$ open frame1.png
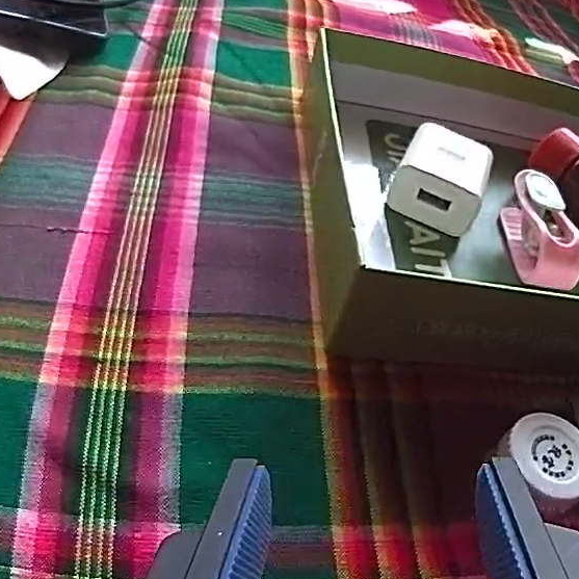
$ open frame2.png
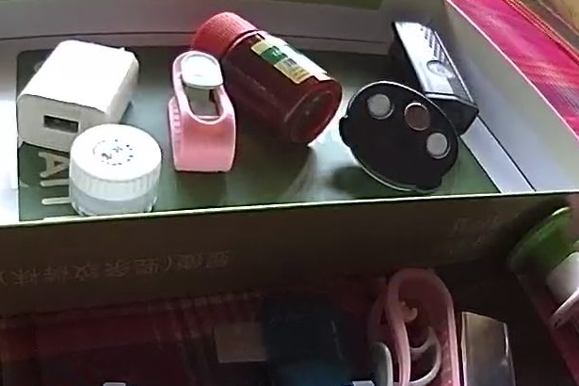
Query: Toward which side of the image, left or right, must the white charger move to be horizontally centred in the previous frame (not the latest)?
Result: left
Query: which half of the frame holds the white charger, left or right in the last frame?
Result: left
